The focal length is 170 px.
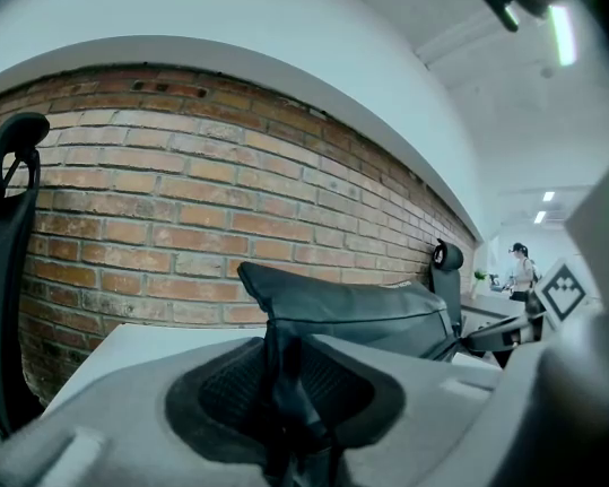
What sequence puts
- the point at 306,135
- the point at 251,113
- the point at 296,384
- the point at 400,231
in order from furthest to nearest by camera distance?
the point at 400,231 → the point at 306,135 → the point at 251,113 → the point at 296,384

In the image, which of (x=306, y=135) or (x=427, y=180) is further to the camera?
(x=427, y=180)

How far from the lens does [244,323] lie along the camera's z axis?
39.8 centimetres

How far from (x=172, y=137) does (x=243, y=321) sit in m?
0.507

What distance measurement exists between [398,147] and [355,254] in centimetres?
46.8

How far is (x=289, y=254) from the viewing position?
1.535 feet

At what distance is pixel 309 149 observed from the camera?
0.505 metres

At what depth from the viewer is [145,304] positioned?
278mm

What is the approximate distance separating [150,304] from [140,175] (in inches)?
12.01

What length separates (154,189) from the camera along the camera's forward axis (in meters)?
0.297

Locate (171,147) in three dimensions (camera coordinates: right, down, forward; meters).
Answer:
(-0.313, -0.242, 0.313)

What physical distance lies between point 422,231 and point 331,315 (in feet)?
3.268

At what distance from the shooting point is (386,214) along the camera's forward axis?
69.6cm

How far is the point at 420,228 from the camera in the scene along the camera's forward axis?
34.21 inches

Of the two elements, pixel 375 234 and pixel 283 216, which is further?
pixel 375 234

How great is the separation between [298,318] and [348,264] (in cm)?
49.9

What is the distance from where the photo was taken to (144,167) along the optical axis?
28.2 centimetres

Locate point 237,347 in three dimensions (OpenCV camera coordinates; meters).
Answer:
(-0.035, 0.056, 0.078)

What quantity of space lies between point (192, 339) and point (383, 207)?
30.81 inches

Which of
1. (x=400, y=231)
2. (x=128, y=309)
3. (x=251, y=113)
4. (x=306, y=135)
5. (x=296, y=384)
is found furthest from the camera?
(x=400, y=231)

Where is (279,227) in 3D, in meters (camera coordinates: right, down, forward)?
(-0.066, -0.043, 0.454)

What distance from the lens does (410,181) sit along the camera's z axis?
0.819 meters

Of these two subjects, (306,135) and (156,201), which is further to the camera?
(306,135)
